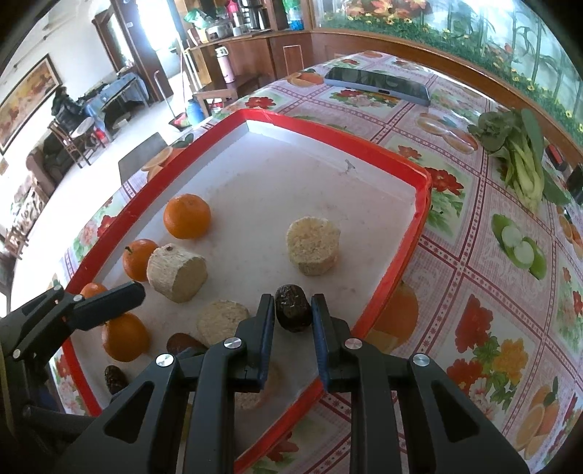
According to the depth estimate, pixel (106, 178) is 166.8 cm from the camera.
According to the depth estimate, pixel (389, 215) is 15.2 cm from the camera.
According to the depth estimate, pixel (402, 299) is 12.5 cm from the camera.
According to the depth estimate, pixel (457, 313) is 11.2 cm from the camera.
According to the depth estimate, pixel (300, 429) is 9.6 cm from the camera.
